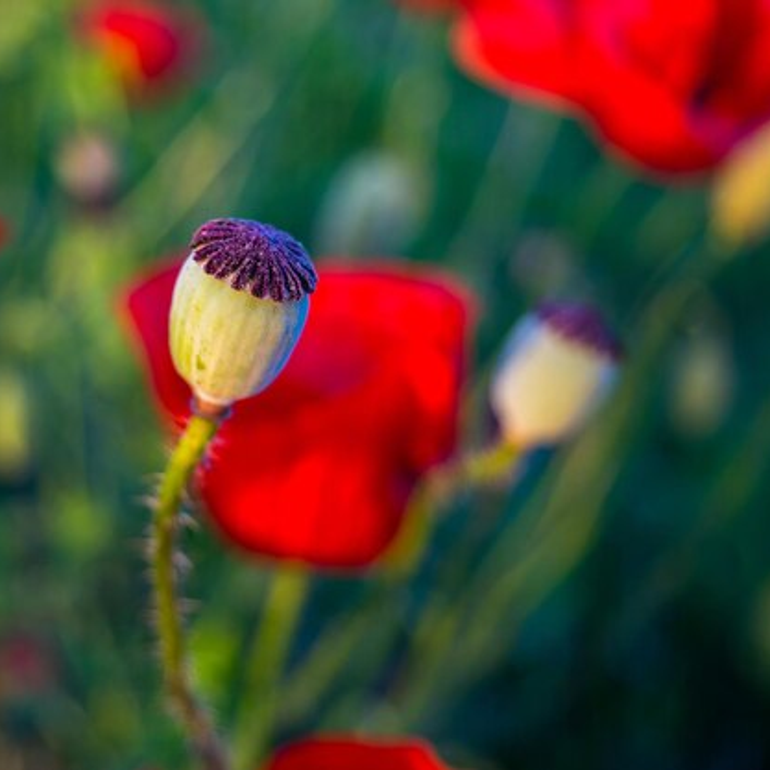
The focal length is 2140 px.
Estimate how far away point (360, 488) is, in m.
0.24
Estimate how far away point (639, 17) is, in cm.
29.1
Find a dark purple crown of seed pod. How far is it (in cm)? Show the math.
Location: (255, 259)
Opposite edges: (194, 235), (316, 283)
Size in pixels = √((316 - 194)² + (283 - 235)²) = 131 px
Actual size ≈ 1.1 cm
Distance = focal length · actual size / size in pixels = 2140 · 1.1 / 131 = 18.0 cm
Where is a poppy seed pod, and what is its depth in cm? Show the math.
Location: (239, 309)
Opposite edges: (209, 407), (263, 226)
Size in pixels = √((263 - 209)² + (407 - 226)²) = 189 px
Actual size ≈ 1.7 cm
Distance = focal length · actual size / size in pixels = 2140 · 1.7 / 189 = 19.2 cm
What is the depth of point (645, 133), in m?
0.29
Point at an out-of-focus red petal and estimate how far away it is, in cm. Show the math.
Location: (329, 416)
Opposite edges: (222, 530), (451, 287)
Size in pixels = √((451 - 222)² + (530 - 287)²) = 334 px
Actual size ≈ 3.8 cm
Distance = focal length · actual size / size in pixels = 2140 · 3.8 / 334 = 24.3 cm
